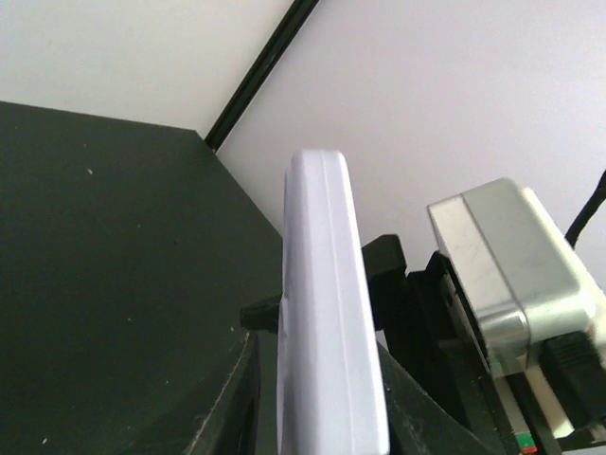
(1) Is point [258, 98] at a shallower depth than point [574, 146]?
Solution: no
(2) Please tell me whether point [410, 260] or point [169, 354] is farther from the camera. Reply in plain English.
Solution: For point [410, 260] versus point [169, 354], the deeper object is point [410, 260].
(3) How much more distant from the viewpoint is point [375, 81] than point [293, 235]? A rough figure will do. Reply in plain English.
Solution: Relative to point [293, 235], point [375, 81] is further back by 25 inches.
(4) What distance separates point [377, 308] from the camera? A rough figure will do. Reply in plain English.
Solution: Measured from the camera, point [377, 308] is 7 inches away.
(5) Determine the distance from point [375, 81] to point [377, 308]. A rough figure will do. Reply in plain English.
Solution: In the real scene, point [375, 81] and point [377, 308] are separated by 24 inches, point to point.
